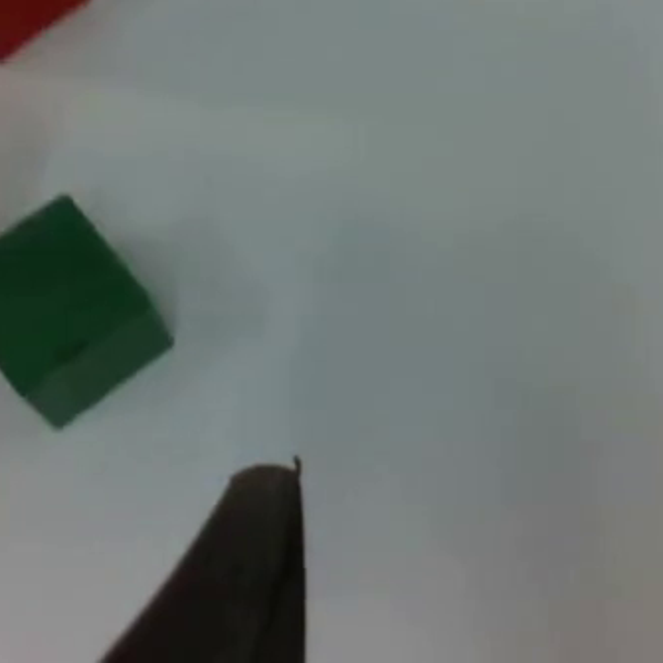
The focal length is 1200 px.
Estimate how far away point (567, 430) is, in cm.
40.1
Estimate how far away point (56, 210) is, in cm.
38.3
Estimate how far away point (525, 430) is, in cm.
40.1
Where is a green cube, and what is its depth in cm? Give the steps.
Location: (56, 309)
Edges: (2, 234), (115, 387)
Apparent size = sqrt((115 - 2)^2 + (387 - 234)^2) = 190 px
Real size ≈ 6.3 cm
Depth = focal length * real size / apparent size = 1200 * 6.3 / 190 = 39.8 cm
